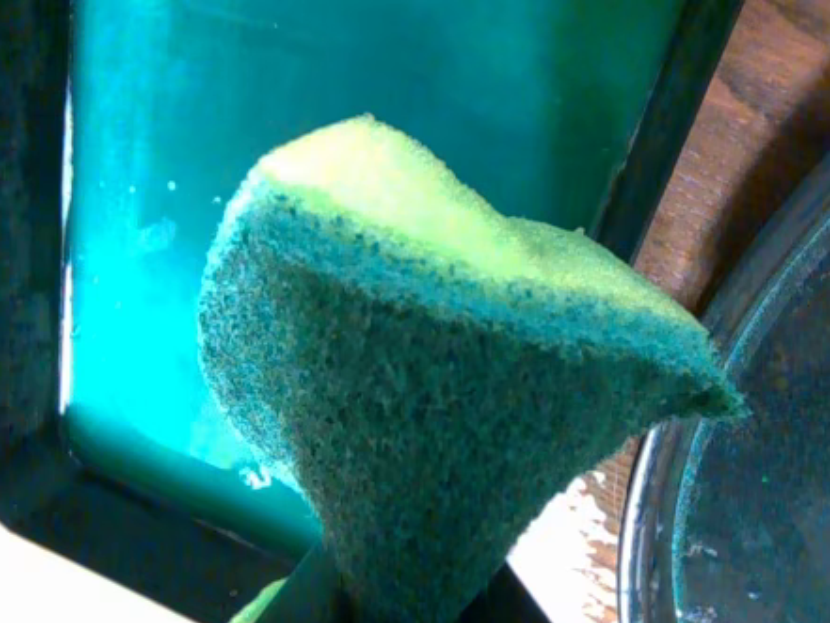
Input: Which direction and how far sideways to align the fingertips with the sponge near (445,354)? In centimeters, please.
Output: right 0.5 cm
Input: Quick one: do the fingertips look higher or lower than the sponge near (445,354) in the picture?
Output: lower
